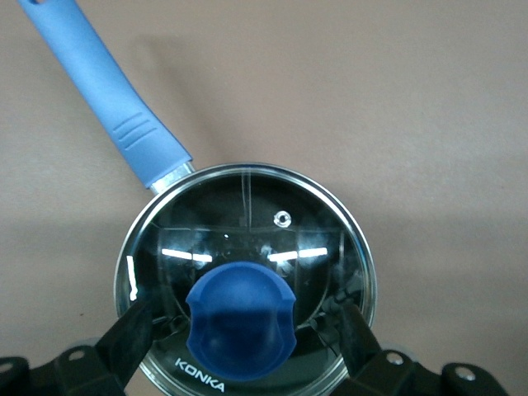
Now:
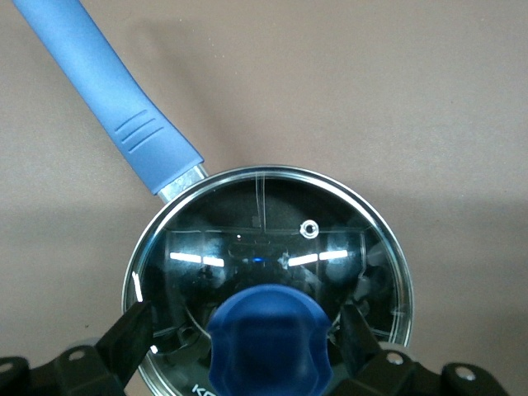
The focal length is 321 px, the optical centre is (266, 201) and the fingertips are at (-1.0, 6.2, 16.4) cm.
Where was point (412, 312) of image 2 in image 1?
[374, 305]
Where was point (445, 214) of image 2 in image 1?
[416, 215]
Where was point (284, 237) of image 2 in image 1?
[266, 234]
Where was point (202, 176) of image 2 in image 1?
[190, 172]
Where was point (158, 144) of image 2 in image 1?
[152, 143]
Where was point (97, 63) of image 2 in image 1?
[100, 71]
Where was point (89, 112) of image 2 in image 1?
[91, 116]
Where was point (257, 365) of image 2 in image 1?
[231, 334]
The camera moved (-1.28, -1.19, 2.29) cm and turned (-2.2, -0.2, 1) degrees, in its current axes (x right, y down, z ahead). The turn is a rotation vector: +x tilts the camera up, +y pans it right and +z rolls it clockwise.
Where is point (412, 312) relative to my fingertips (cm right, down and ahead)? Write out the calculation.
In image 1: (374, 305)
Lens distortion: small
With the camera's turn undone = (374, 305) rotated by (2.2, 0.2, -1) degrees = (376, 290)
Disparity in x = 376 - 412 = -36 px
Pixels from centre = 376 - 266 = 110 px
Depth = (focal length * move right - pixels from centre * move ahead) / disparity = (321 * (-1.28) - 110 * 2.29) / (-36) = (-410.88 - 251.9) / (-36) = -662.78 / (-36) = 18.4 cm
Right of the camera = (x - centre x) * depth / focal length = (412 - 266) * 18.4 / 321 = 8.4 cm
Down from the camera = (y - centre y) * depth / focal length = (312 - 201) * 18.4 / 321 = 6.4 cm
From the fingertips = (right, down, depth) - fingertips = (8.4, 6.4, 18.4) - (-1.0, 6.2, 16.4) = (9.4, 0.2, 2.0) cm
If I closed now, would that point be between the fingertips? no
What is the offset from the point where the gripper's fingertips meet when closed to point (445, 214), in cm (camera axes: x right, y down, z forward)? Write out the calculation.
In image 1: (416, 215)
Lens distortion: small
With the camera's turn undone = (416, 215) rotated by (2.2, 0.2, -1) degrees = (417, 200)
Disparity in x = 417 - 445 = -28 px
Pixels from centre = 417 - 266 = 151 px
Depth = (focal length * move right - pixels from centre * move ahead) / disparity = (321 * (-1.28) - 151 * 2.29) / (-28) = (-410.88 - 345.79) / (-28) = -756.67 / (-28) = 27.0 cm
Right of the camera = (x - centre x) * depth / focal length = (445 - 266) * 27.0 / 321 = 15.1 cm
Down from the camera = (y - centre y) * depth / focal length = (214 - 201) * 27.0 / 321 = 1.1 cm
From the fingertips = (right, down, depth) - fingertips = (15.1, 1.1, 27.0) - (-1.0, 6.2, 16.4) = (16.1, -5.1, 10.6) cm
If I closed now, would that point be between the fingertips? no
